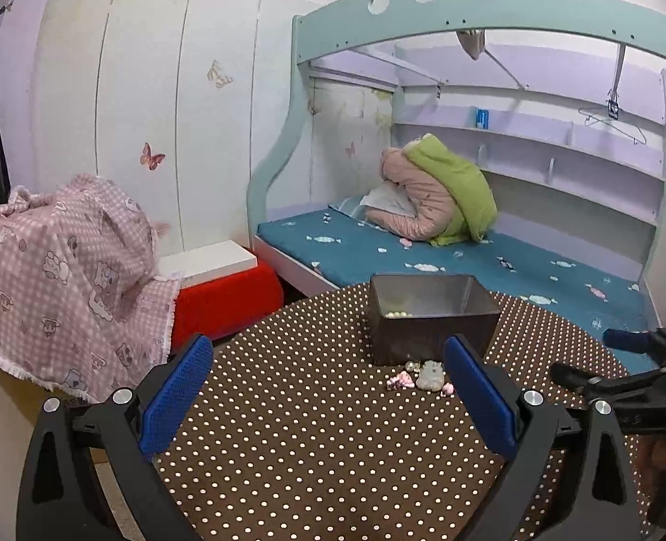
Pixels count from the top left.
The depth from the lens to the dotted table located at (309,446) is 0.7 ft.
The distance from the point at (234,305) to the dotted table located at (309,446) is 3.6 ft.
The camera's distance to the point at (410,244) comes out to 4.6 ft.
